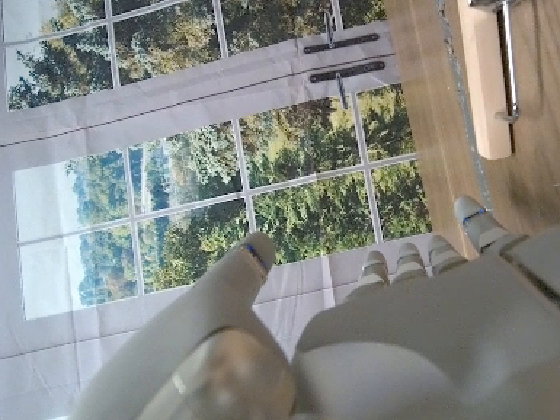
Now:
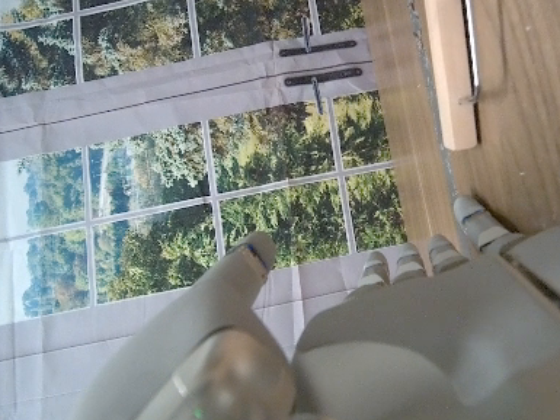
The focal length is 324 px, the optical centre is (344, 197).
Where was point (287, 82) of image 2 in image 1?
[312, 78]
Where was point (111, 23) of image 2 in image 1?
[142, 28]
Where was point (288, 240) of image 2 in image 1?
[318, 231]
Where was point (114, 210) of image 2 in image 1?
[155, 206]
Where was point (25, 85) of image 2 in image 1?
[67, 91]
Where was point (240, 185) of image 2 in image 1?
[271, 180]
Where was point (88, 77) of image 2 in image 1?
[123, 81]
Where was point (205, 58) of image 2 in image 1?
[233, 58]
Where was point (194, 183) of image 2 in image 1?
[227, 180]
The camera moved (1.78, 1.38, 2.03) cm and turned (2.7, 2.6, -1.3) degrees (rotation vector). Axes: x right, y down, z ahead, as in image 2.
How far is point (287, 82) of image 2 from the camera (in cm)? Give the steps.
In image 1: (312, 78)
Lens distortion: small, but non-square pixels can throw off triangulation
Depth by eye ≈ 52.3 cm
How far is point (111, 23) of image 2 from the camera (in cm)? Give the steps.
In image 1: (142, 28)
Lens distortion: small, but non-square pixels can throw off triangulation
Depth by eye ≈ 54.7 cm
